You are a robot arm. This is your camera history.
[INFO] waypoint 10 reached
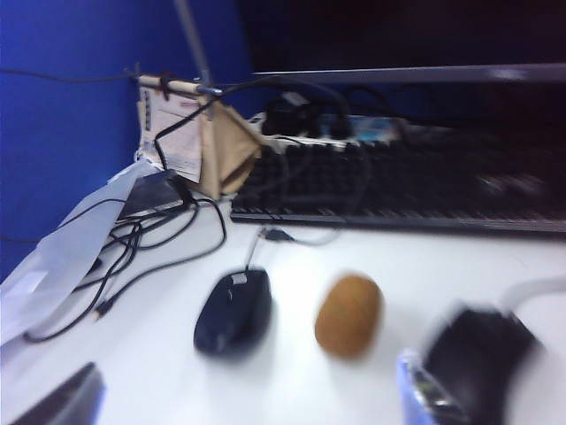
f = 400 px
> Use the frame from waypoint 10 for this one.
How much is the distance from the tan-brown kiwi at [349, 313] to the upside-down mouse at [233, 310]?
0.106 m
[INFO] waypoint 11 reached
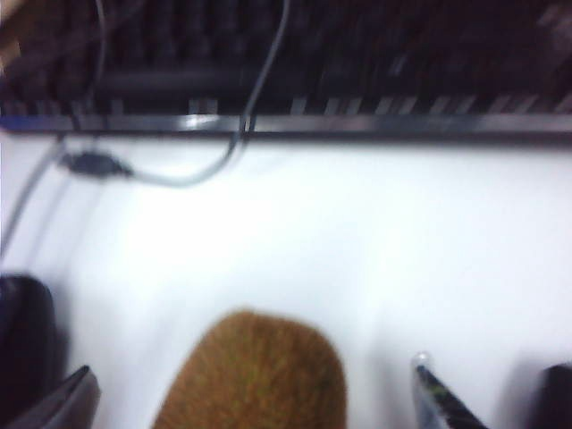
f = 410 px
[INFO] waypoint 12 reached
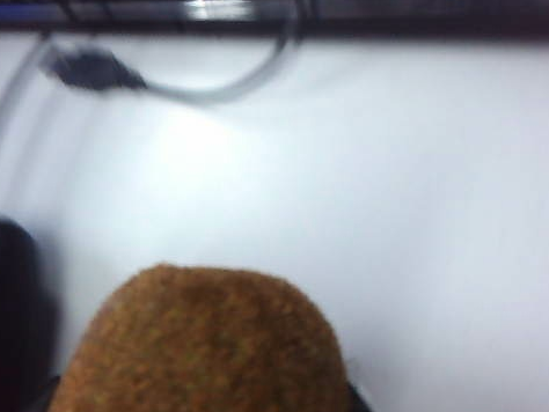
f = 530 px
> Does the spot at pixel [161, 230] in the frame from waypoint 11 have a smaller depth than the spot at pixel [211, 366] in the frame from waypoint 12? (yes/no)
no
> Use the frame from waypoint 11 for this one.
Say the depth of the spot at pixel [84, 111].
0.220 m
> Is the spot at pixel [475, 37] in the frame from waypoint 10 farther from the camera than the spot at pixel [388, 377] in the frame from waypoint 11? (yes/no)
yes
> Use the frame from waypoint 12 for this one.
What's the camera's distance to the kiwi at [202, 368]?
0.074 m
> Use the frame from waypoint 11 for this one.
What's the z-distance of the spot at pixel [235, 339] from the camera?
0.108 m
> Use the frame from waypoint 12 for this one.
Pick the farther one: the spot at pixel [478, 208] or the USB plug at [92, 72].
the USB plug at [92, 72]
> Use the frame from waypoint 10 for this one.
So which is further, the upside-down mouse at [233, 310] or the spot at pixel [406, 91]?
the spot at pixel [406, 91]
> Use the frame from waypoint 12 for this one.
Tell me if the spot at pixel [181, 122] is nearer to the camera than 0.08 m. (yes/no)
no
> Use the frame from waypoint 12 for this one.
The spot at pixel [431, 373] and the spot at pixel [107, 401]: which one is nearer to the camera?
the spot at pixel [107, 401]
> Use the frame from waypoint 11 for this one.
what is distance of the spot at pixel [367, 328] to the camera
0.153 m
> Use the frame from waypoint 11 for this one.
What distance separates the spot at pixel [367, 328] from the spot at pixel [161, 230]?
0.106 m
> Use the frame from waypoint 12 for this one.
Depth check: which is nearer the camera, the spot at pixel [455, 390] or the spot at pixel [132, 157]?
the spot at pixel [455, 390]
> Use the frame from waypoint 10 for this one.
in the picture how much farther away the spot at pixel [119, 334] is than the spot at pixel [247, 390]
0.079 m
